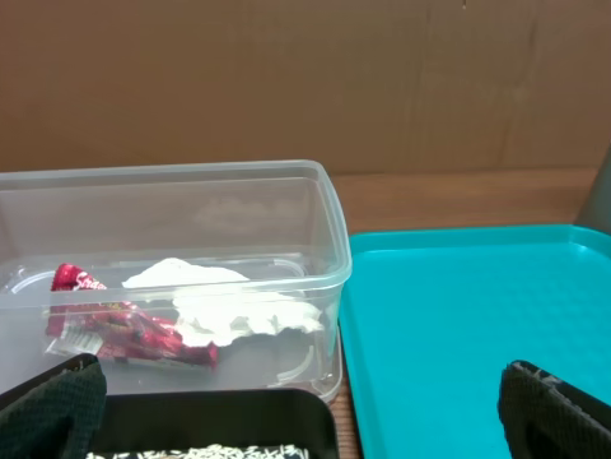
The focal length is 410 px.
(1) Could you estimate how far point (x=199, y=149) is from the camera?
Solution: 61.0 centimeters
(2) Along the viewing direction, how far away is point (x=446, y=68)?
Solution: 55.9 centimeters
(3) Does point (x=275, y=79) appear deeper in the image than point (x=432, y=339)?
Solution: Yes
(4) Please tell me the depth of point (x=236, y=121) as seen from the camera.
Solution: 58.9 centimeters
(5) What depth does the camera see point (x=609, y=28) at?
Solution: 54.4 centimeters
(6) What is the distance between point (x=275, y=79) and point (x=236, y=121), measured point to point?
Solution: 8.2 centimeters
(7) Depth to point (x=449, y=203), please.
Solution: 54.2 centimeters
